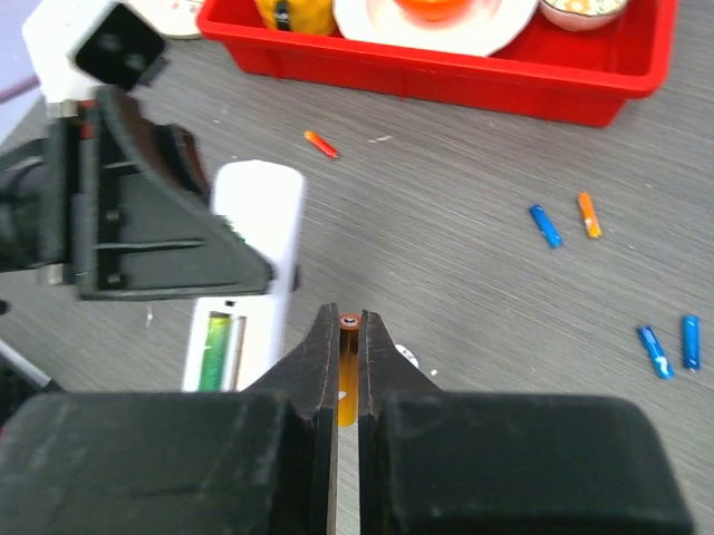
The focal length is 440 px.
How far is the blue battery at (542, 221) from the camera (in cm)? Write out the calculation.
Actual size ≈ 4.1 cm
Endpoints: (533, 206), (557, 245)
Size in pixels = √((557 − 533)² + (245 − 206)²) = 46 px
Depth = focal length × actual size ÷ size in pixels = 440 × 4.1 ÷ 46 = 39.2 cm
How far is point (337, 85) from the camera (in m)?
0.472
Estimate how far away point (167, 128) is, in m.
0.245
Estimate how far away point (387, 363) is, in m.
0.095
